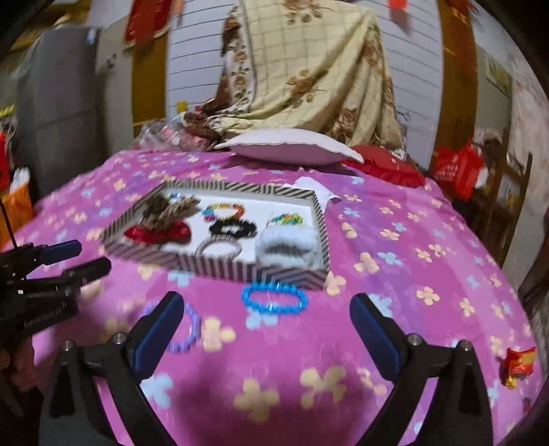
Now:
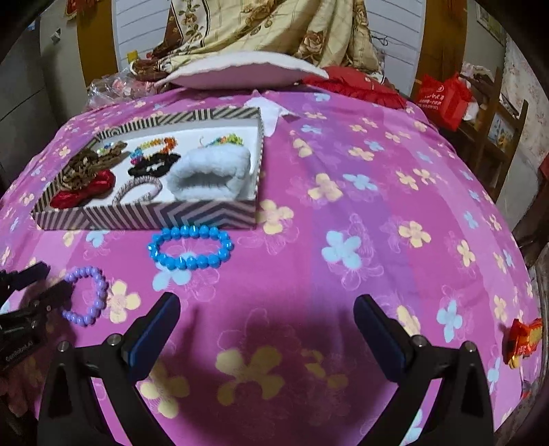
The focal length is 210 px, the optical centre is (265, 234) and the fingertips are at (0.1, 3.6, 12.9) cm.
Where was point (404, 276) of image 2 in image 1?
[419, 324]
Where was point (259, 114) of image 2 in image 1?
[315, 197]
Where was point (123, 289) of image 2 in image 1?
[217, 325]
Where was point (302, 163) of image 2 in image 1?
[349, 243]
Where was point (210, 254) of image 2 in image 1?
[292, 305]
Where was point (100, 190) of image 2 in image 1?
[180, 238]
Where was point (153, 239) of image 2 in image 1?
[245, 289]
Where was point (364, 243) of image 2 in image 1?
[394, 302]
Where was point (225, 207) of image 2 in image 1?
[308, 273]
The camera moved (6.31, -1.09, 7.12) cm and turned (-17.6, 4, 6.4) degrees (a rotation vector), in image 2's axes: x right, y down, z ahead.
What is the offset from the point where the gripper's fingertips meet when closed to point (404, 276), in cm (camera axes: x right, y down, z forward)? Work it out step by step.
Same point in image 1: (419, 324)
Lens distortion: too large to triangulate
Depth ≈ 15.5 cm
Right of the camera ≈ 12.4 cm
Down from the camera ≈ 3.7 cm
From the fingertips = (right, down, depth) - fingertips = (12.4, 3.7, 15.5) - (0.1, 3.6, 12.9) = (12.3, 0.1, 2.6) cm
Would closing now pinch that exact spot? no
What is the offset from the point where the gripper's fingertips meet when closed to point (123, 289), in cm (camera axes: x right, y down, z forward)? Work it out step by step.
Same point in image 1: (217, 325)
Lens distortion: too large to triangulate
Depth ≈ 14.4 cm
Right of the camera ≈ -12.0 cm
Down from the camera ≈ 4.7 cm
From the fingertips = (right, down, depth) - fingertips = (-12.0, 4.7, 14.4) - (0.1, 3.6, 12.9) = (-12.1, 1.1, 1.5) cm
Would closing now pinch that exact spot? no
